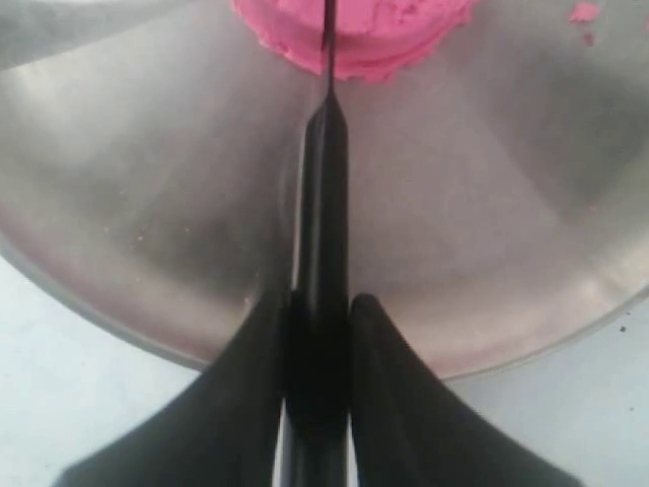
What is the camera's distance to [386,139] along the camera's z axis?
5.90 inches

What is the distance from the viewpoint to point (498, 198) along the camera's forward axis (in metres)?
0.154

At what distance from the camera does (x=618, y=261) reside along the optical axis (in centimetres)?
15.6

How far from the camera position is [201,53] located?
14.3cm

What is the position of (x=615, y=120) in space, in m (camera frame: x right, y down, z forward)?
(0.089, -0.031, 0.153)

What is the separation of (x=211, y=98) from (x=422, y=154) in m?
0.064

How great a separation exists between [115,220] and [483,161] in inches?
4.35

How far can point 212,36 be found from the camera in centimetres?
14.3

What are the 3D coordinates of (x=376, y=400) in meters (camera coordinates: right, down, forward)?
(0.008, 0.028, 0.078)

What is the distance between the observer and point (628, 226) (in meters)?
0.156

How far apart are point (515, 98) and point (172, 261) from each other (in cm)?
11.3

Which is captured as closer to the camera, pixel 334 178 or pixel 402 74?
pixel 334 178

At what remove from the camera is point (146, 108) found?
0.144 meters

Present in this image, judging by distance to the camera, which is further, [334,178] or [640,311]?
[640,311]

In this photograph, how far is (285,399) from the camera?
0.251 ft

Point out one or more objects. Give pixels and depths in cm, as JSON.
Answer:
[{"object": "black knife", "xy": [325, 194], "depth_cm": 11.6}]

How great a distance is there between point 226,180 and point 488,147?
0.079m
